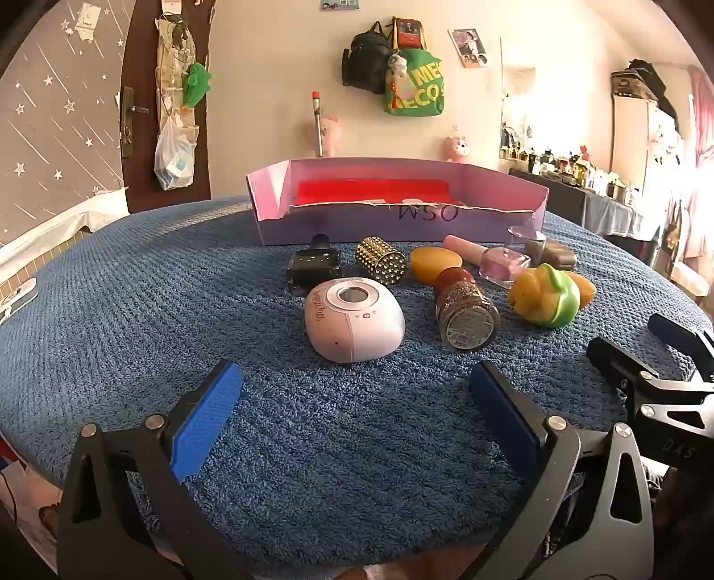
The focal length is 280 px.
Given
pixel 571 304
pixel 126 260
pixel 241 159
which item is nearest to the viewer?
pixel 571 304

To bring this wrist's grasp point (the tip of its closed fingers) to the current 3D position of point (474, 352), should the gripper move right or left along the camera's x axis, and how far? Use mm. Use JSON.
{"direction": "right", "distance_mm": 60}

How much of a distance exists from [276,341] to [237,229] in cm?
21.7

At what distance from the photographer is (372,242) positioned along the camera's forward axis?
7.59 inches

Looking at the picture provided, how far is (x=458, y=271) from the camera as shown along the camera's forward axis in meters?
0.154

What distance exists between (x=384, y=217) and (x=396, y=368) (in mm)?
154

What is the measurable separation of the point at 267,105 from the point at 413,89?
769 mm

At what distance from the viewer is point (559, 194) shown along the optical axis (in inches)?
41.96

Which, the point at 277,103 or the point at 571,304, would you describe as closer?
the point at 571,304

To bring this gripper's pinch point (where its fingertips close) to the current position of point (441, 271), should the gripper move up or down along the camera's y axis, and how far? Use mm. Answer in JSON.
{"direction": "up", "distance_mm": 44}

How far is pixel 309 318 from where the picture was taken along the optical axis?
4.87 inches

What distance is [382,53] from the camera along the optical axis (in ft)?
3.098

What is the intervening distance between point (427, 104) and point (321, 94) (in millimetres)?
555

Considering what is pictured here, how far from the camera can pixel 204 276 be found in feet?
0.646

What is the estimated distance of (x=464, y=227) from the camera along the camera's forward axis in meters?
0.252

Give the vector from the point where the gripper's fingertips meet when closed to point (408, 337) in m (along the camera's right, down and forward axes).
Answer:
(0.028, -0.008, 0.007)

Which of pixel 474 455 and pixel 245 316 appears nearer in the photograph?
pixel 474 455

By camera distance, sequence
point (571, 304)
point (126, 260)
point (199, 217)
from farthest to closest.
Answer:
point (199, 217) → point (126, 260) → point (571, 304)

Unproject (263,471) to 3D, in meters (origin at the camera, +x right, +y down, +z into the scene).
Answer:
(-0.030, 0.062, 0.073)

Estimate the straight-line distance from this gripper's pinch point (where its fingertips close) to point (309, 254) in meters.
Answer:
0.081

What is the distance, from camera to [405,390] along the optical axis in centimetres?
10.8

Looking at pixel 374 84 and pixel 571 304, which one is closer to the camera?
pixel 571 304

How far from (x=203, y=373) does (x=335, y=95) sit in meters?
1.521

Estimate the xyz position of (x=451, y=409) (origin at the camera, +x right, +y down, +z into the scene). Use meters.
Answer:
(0.039, 0.050, 0.097)

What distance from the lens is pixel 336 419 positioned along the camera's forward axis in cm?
9.5

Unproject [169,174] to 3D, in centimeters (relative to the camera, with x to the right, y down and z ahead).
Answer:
(-68.4, -40.9, 79.2)

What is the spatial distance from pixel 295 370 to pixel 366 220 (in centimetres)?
15.9
